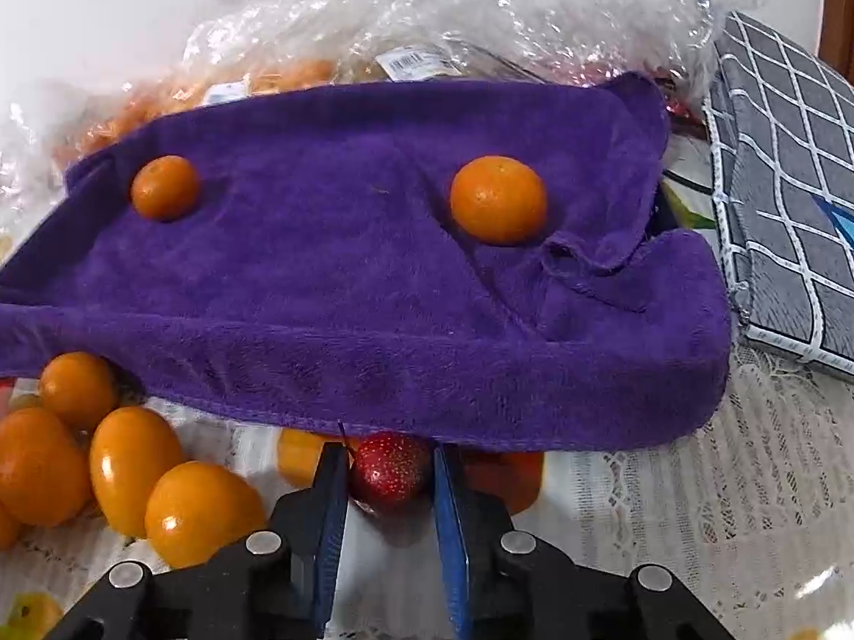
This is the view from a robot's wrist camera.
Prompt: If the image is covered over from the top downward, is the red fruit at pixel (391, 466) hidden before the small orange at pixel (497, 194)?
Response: no

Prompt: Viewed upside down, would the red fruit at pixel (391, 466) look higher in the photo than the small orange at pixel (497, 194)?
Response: yes

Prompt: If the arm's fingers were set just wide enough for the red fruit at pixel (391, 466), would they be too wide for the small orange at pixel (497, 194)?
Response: no

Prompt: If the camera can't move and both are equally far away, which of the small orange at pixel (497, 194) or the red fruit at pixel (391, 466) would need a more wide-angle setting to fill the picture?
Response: the small orange

